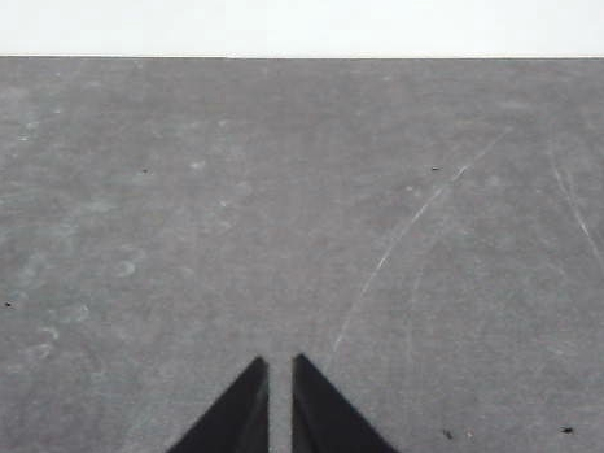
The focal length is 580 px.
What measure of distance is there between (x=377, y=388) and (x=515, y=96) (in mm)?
427

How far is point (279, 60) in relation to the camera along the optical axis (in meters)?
0.682

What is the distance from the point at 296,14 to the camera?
654 millimetres

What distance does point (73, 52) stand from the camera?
2.176 ft

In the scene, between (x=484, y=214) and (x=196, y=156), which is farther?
(x=196, y=156)

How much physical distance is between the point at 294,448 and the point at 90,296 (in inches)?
9.35

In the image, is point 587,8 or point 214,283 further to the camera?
point 587,8

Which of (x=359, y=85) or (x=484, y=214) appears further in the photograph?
(x=359, y=85)

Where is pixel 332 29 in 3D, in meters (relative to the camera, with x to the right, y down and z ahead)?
(0.034, -0.222, 0.665)

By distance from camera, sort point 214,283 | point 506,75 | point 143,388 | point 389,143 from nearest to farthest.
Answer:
point 143,388 → point 214,283 → point 389,143 → point 506,75

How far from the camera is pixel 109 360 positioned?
280 mm

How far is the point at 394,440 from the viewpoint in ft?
0.816

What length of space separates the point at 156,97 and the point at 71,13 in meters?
0.167

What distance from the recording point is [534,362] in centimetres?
29.1

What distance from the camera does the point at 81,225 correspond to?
378 millimetres

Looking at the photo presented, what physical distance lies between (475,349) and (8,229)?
291 millimetres

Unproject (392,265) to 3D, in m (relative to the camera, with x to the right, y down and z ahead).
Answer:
(0.054, 0.023, 0.353)

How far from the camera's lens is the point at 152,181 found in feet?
1.415

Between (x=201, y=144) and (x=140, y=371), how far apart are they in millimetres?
252

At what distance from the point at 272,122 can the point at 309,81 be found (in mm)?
117

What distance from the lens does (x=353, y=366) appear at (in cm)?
28.3

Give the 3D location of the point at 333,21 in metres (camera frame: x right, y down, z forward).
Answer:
(0.035, -0.229, 0.661)

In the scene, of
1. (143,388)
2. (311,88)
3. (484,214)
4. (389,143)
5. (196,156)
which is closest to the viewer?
(143,388)
